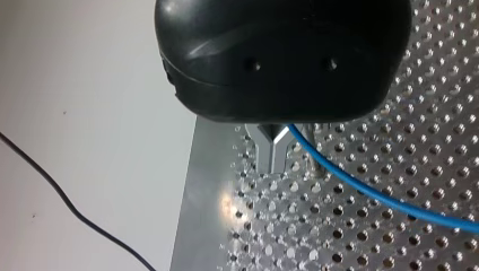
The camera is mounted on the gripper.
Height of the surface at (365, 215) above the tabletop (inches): 0.0
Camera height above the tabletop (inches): 12.4
